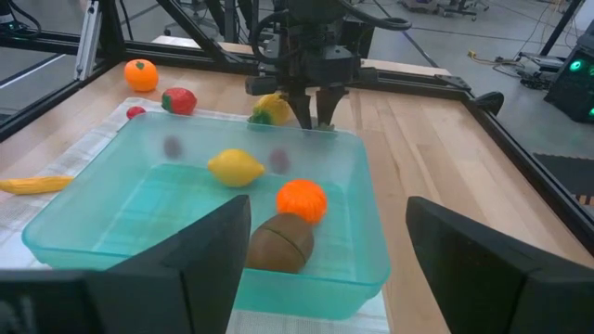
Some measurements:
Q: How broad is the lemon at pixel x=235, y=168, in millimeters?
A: Around 48 millimeters, I'd say.
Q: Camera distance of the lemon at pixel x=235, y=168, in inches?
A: Roughly 12.9 inches from the viewpoint.
